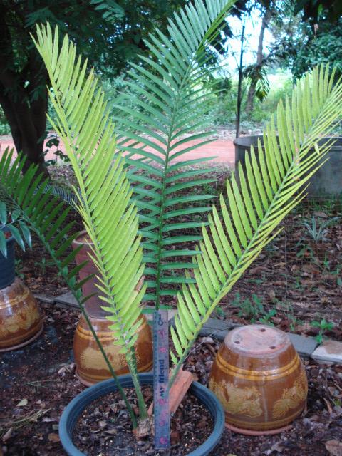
What's the depth to the black plastic pot located at (127, 382)? Roughly 6.1 feet.
Which is closer to the camera if you compare point (330, 334) and the feathery frond located at (97, 182)? The feathery frond located at (97, 182).
In this picture, how far from the camera is the measuring ruler? Roughly 5.4 feet.
